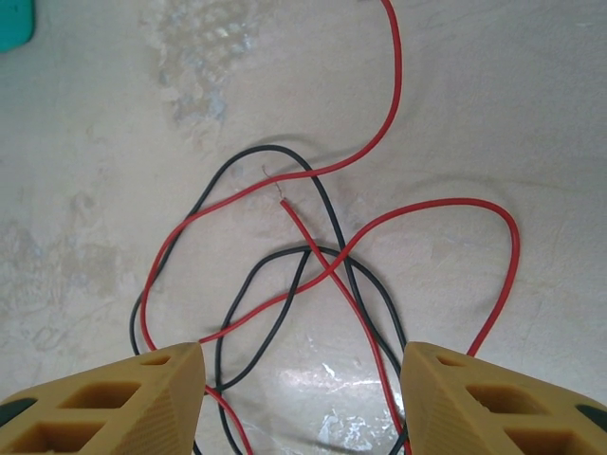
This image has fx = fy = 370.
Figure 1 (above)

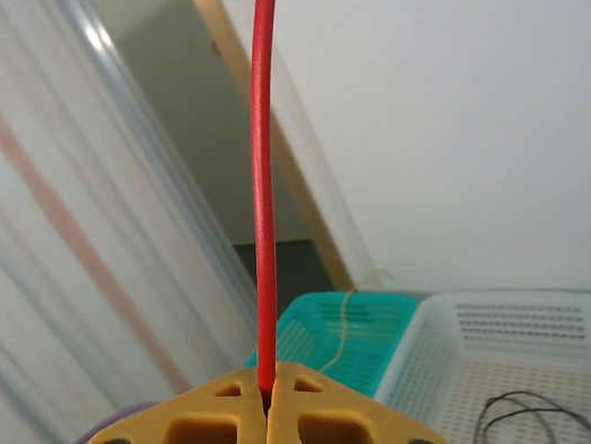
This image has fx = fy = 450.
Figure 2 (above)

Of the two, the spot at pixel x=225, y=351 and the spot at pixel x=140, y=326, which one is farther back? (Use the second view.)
spot at pixel x=225, y=351
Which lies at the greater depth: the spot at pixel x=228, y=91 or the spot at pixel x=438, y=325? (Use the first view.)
spot at pixel x=228, y=91
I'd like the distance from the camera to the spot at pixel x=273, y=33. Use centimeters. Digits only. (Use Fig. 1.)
22.2
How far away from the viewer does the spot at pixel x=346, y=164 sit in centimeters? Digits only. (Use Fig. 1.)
20.1
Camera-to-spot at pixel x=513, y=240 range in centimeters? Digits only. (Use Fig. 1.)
16.8
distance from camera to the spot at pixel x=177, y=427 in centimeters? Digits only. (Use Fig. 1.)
7.7
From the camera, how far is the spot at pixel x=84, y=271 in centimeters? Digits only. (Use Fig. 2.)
77.0
